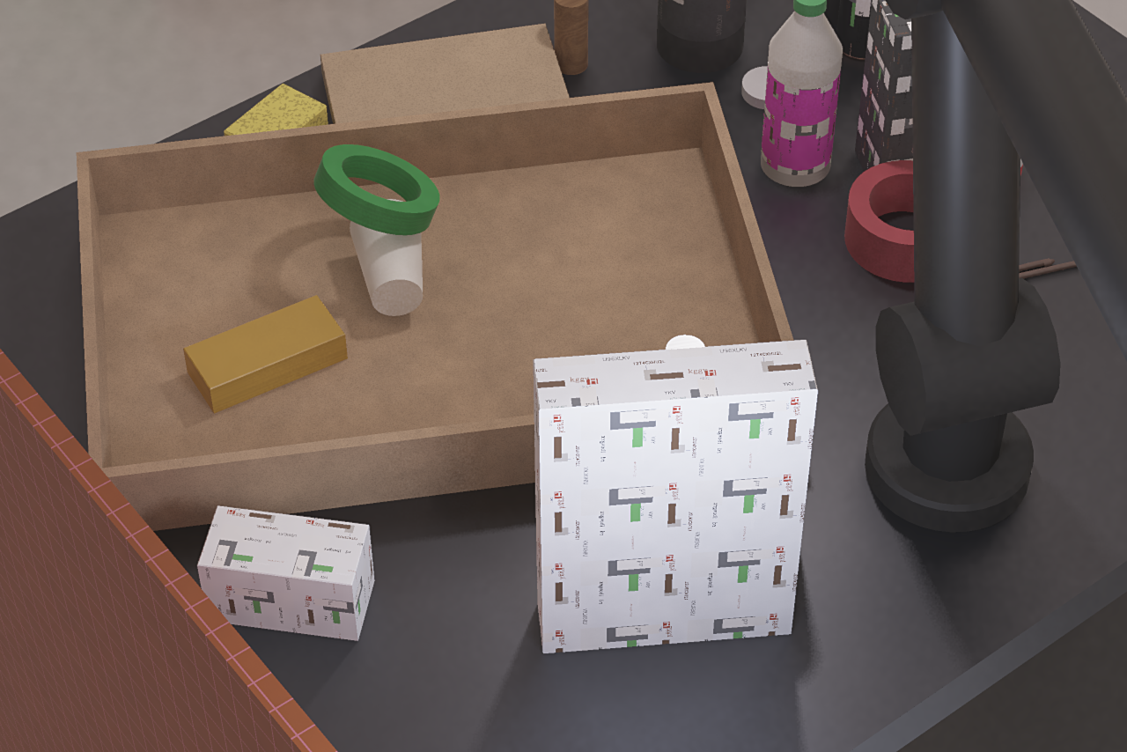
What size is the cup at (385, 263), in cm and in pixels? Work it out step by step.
Real span ~ 7.3 cm
Edge pixels: (385, 233), (387, 314)
Span in pixels = sqrt((387 - 385)**2 + (314 - 233)**2) = 81 px
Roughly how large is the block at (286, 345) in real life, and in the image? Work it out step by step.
Real span ~ 13.7 cm
Edge pixels: (193, 382), (338, 325)
Span in pixels = sqrt((338 - 193)**2 + (382 - 325)**2) = 156 px
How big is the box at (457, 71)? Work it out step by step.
Real span ~ 23.0 cm
Edge pixels: (325, 86), (557, 60)
Span in pixels = sqrt((557 - 325)**2 + (86 - 60)**2) = 233 px
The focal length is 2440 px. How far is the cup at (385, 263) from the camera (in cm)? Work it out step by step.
Distance = focal length * real span / span in pixels = 2440 * 7.3 / 81 = 219.9 cm
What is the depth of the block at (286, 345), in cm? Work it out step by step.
Distance = focal length * real span / span in pixels = 2440 * 13.7 / 156 = 214.3 cm
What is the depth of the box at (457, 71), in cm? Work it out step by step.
Distance = focal length * real span / span in pixels = 2440 * 23.0 / 233 = 240.9 cm
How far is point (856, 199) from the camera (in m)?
2.242
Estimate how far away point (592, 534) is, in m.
1.848
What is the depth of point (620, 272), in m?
2.242
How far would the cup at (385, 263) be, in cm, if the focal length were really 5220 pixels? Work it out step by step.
Distance = focal length * real span / span in pixels = 5220 * 7.3 / 81 = 470.4 cm
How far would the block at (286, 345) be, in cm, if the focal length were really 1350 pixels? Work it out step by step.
Distance = focal length * real span / span in pixels = 1350 * 13.7 / 156 = 118.6 cm
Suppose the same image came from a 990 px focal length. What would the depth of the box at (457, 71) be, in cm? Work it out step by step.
Distance = focal length * real span / span in pixels = 990 * 23.0 / 233 = 97.7 cm
